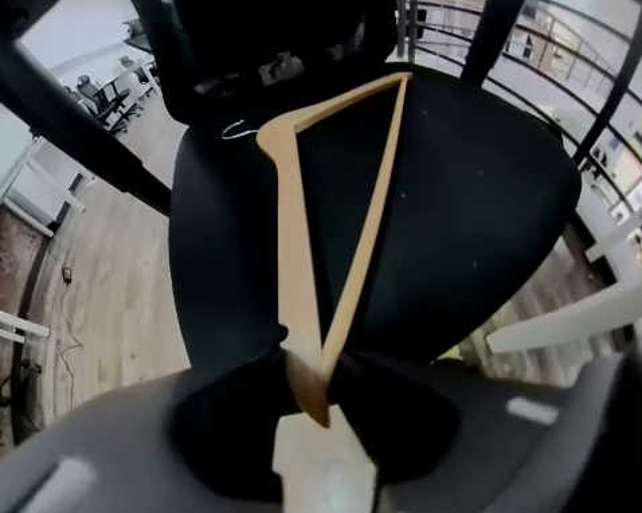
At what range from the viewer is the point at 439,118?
0.196 m

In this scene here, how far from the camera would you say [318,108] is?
21.0 centimetres

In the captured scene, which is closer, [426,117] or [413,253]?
[413,253]

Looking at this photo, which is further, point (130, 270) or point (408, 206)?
point (130, 270)

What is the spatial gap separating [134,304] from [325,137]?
96.6 centimetres

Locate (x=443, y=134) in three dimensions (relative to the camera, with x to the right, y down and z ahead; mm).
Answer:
(137, -131, 183)

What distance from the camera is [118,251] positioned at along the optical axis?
31.14 inches

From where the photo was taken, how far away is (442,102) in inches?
8.27

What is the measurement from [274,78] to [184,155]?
22.8cm

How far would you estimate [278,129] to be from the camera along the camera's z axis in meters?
0.201

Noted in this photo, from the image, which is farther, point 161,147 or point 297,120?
point 161,147

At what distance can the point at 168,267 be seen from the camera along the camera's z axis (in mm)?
706

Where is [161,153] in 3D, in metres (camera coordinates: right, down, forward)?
(-1.221, -0.789, 1.186)

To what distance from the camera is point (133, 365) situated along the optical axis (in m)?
0.538

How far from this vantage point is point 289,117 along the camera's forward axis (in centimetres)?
21.1

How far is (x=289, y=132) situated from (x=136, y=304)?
93.2 centimetres

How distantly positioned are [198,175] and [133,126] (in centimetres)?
340.9
